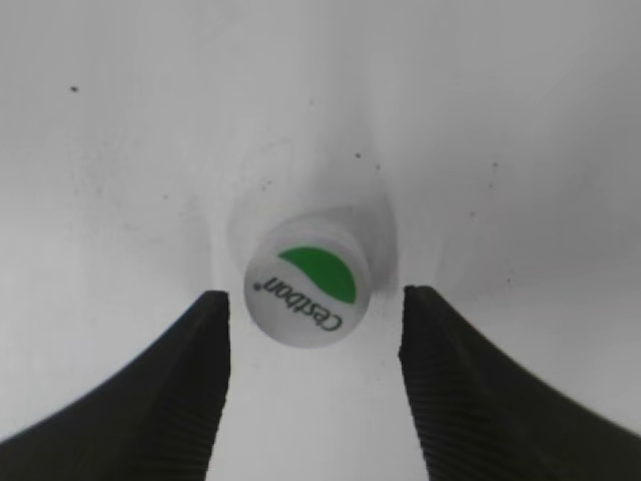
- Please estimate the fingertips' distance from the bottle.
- 15mm
